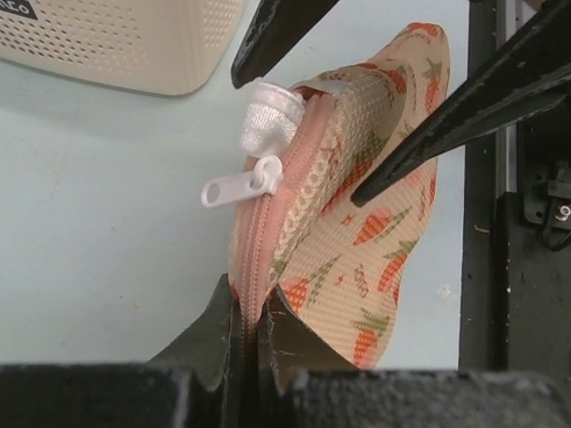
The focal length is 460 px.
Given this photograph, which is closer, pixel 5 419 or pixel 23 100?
pixel 5 419

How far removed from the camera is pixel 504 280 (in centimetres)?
42.2

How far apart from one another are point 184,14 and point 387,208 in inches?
10.46

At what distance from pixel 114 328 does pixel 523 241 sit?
1.248ft

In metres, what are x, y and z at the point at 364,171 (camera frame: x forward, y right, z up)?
(0.151, 0.026, 0.014)

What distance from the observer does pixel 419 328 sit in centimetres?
40.1

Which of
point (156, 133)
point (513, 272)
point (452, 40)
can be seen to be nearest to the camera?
point (513, 272)

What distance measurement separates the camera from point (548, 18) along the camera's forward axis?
0.351ft

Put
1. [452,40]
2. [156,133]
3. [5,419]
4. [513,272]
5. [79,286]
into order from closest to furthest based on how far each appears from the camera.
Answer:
1. [5,419]
2. [79,286]
3. [513,272]
4. [156,133]
5. [452,40]

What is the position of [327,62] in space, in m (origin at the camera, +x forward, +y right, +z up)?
(0.504, 0.045, 0.165)

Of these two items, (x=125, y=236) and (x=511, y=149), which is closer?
(x=125, y=236)

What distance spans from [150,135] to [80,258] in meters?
0.140

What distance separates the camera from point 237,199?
0.116 metres

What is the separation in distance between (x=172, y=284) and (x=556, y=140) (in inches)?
15.10

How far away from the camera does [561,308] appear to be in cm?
41.1

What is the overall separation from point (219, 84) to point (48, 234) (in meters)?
0.229

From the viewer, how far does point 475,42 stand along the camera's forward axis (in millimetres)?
530

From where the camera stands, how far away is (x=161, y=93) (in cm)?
46.2

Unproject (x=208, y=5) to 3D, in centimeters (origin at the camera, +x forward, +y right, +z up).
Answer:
(39.4, -6.7, 18.0)

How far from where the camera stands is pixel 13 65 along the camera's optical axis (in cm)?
47.3

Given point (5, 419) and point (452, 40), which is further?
point (452, 40)

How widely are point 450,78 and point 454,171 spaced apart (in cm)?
11.3

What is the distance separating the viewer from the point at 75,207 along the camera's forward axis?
1.375ft
